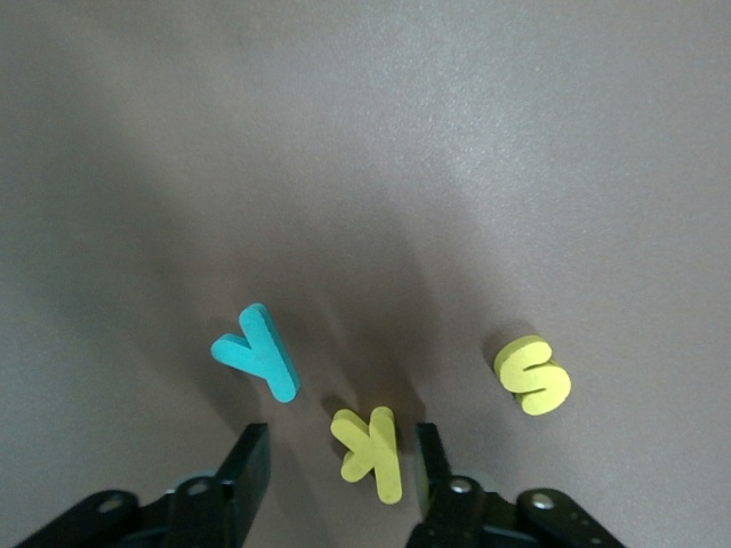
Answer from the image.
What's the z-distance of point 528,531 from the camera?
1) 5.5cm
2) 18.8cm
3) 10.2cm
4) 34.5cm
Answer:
3
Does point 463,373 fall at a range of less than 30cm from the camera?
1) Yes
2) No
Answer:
1
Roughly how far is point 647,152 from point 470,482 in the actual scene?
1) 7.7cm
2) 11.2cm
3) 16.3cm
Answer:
2
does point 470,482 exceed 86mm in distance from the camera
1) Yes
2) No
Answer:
1
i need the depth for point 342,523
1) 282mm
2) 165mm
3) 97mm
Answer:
2
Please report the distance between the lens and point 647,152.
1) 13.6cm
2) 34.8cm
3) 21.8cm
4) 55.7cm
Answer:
1
